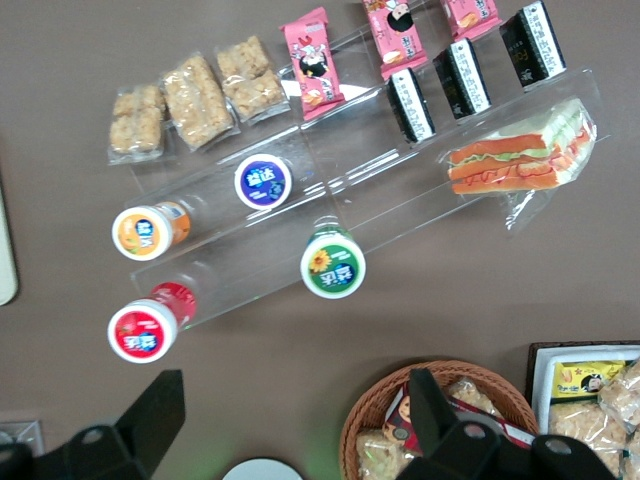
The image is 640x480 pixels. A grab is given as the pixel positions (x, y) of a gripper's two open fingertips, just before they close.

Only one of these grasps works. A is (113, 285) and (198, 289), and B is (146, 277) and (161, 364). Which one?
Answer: B

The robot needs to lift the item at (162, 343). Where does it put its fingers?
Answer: [[125, 293], [182, 350]]

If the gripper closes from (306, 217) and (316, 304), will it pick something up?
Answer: Yes

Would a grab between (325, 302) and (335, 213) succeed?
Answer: Yes

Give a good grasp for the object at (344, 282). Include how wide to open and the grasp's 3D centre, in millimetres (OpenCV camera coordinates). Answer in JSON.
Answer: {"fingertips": [[291, 265], [371, 252]], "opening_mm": 75, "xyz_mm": [7, 17, 359]}

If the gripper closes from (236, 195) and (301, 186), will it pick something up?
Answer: Yes

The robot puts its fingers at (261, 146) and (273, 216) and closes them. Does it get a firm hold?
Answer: Yes

